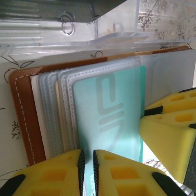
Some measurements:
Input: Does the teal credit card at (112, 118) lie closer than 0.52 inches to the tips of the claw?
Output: No
